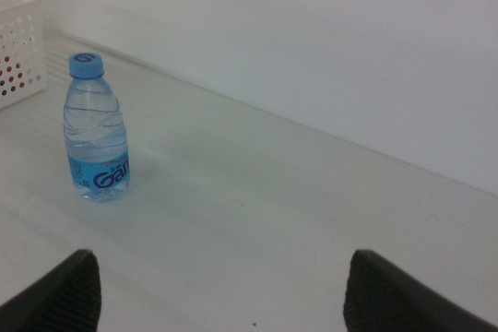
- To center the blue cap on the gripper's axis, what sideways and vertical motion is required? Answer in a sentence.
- Before approaching the blue cap, the arm must first move 118 millimetres left and 25 millimetres up.
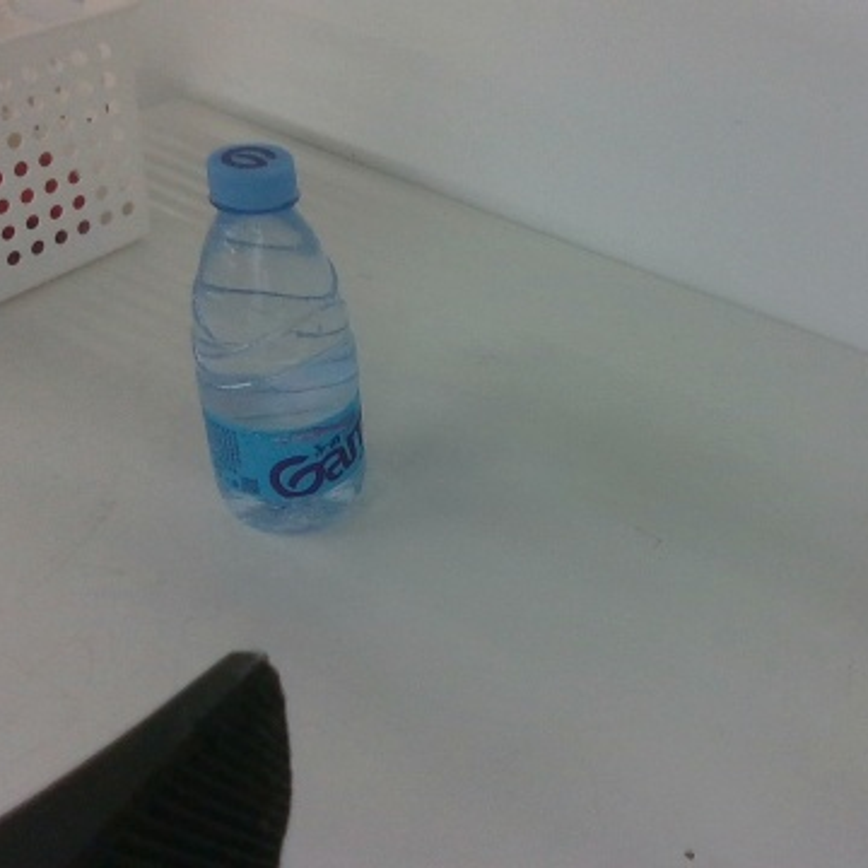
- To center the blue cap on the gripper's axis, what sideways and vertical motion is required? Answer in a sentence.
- Before approaching the blue cap, the arm must first move 119 millimetres left and 24 millimetres up.
